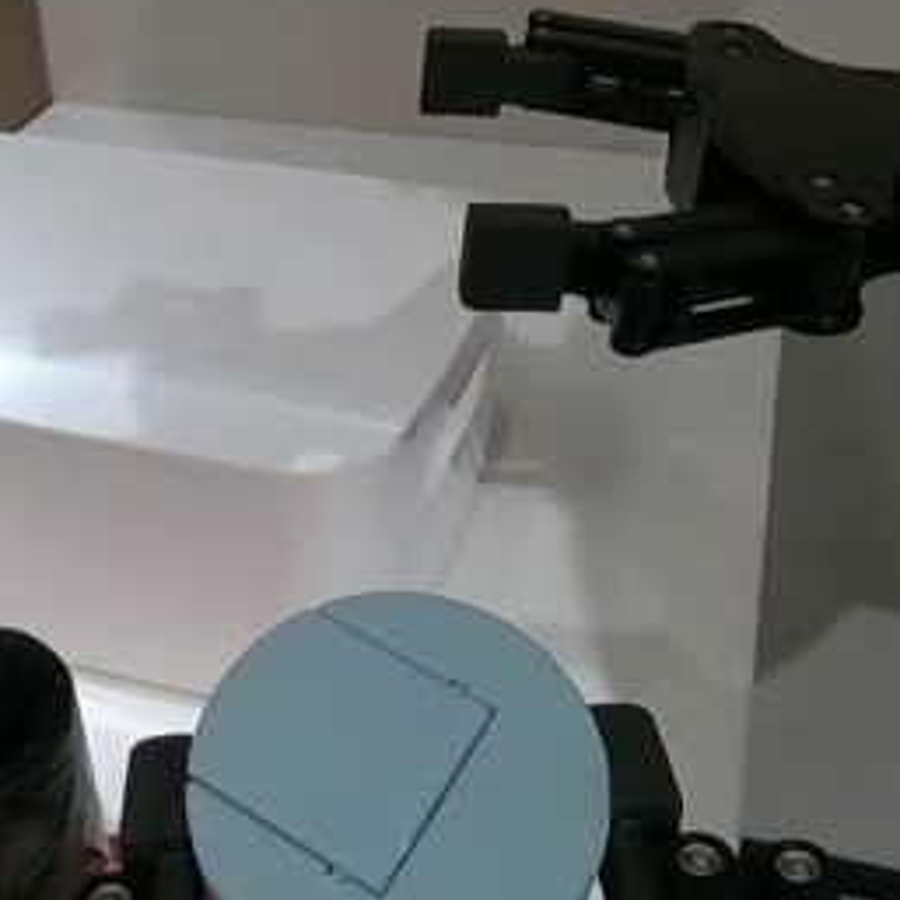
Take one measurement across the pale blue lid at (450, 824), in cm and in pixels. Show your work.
Real size ≈ 4.8 cm
Edges: (190, 824), (604, 824)
Apparent size = 604 − 190 = 414 px
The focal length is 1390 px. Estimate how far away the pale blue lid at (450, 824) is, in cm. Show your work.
Depth = focal length × real size ÷ apparent size = 1390 × 4.8 ÷ 414 = 16.1 cm
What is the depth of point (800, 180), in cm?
24.8
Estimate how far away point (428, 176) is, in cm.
83.6
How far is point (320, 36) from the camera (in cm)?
86.2
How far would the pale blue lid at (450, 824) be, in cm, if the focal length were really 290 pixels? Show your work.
Depth = focal length × real size ÷ apparent size = 290 × 4.8 ÷ 414 = 3.4 cm
